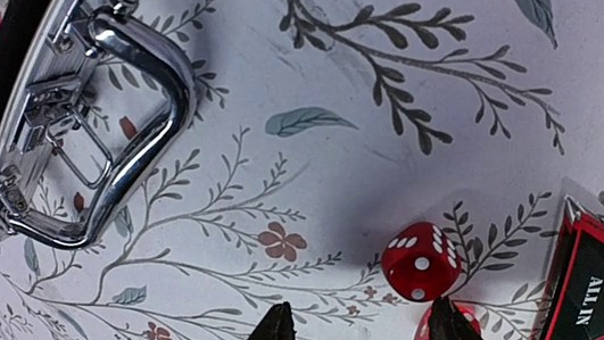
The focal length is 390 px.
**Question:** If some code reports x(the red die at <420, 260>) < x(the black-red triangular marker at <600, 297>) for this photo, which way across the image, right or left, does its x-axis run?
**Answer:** right

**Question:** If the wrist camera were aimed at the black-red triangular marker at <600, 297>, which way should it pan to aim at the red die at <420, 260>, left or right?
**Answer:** left

